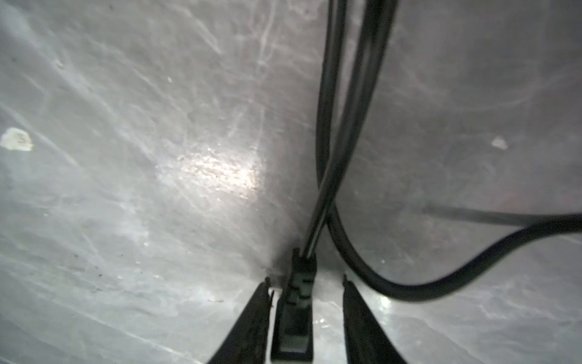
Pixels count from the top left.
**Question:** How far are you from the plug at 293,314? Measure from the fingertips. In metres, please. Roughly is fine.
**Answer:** 0.02

